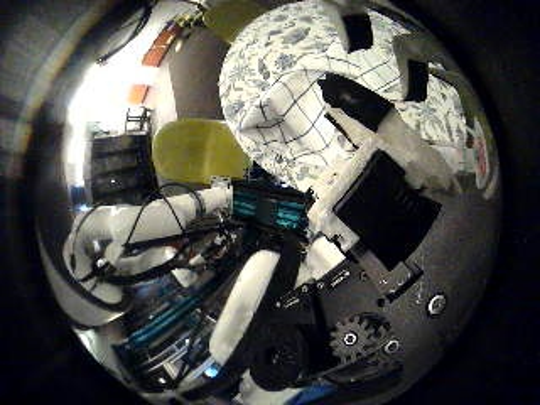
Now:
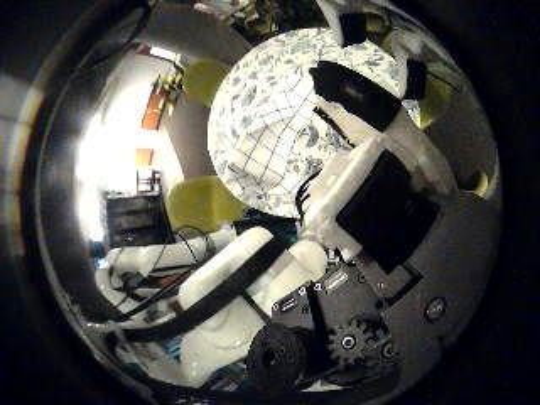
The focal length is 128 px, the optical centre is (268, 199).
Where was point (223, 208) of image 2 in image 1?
[221, 158]
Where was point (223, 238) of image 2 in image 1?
[216, 198]
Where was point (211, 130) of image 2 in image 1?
[230, 62]
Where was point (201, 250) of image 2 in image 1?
[189, 215]
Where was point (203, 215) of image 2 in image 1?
[195, 163]
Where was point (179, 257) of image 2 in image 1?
[161, 225]
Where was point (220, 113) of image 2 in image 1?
[247, 45]
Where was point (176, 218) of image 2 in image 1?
[161, 164]
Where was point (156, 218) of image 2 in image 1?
[141, 159]
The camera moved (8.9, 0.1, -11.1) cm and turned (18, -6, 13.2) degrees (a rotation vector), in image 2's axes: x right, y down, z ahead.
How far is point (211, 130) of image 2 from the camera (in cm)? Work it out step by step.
In image 1: (230, 62)
Lens distortion: too large to triangulate
Estimated depth ≈ 59.1 cm
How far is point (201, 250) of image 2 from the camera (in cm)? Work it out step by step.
In image 1: (189, 215)
Lens distortion: too large to triangulate
Estimated depth ≈ 46.7 cm
